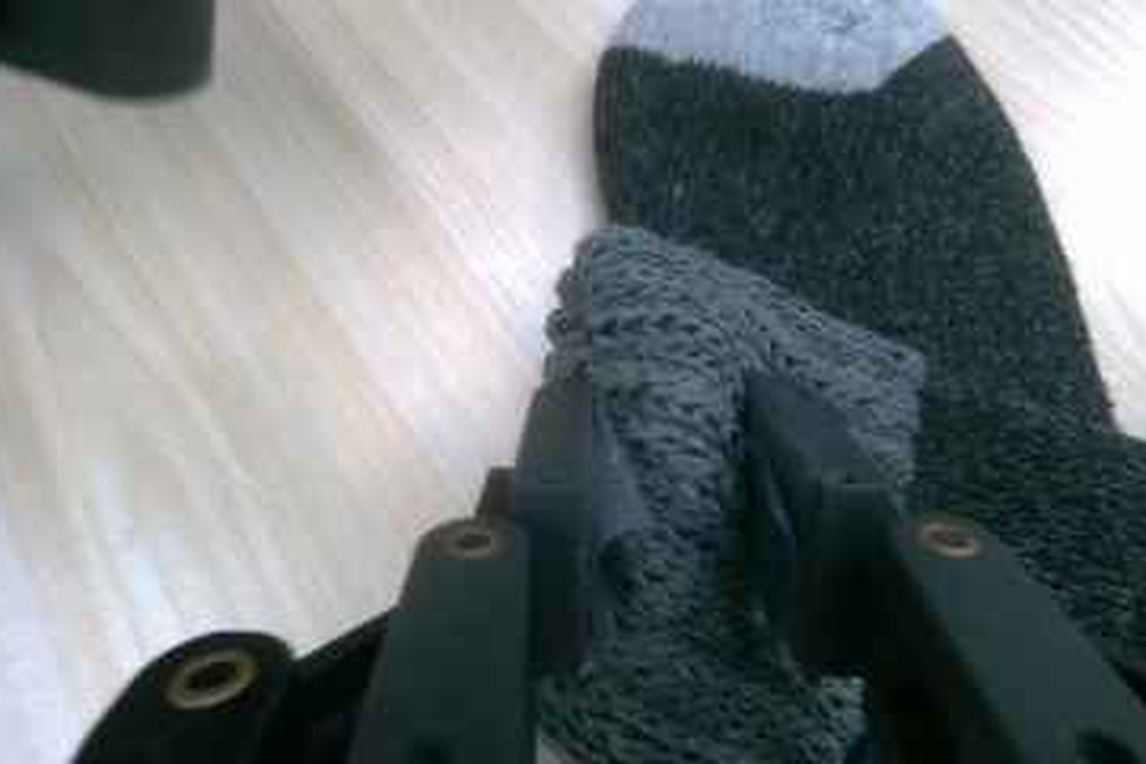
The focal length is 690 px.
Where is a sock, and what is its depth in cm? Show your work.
Pixel: (810, 151)
Opposite edges: (616, 39), (1061, 252)
Size in pixels = sqrt((1061 - 616)**2 + (252 - 39)**2) = 493 px
True size ~ 10.7 cm
Distance = focal length * true size / size in pixels = 690 * 10.7 / 493 = 15.0 cm
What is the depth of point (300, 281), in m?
0.142
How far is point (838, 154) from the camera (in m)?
0.137
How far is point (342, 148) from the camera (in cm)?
15.3
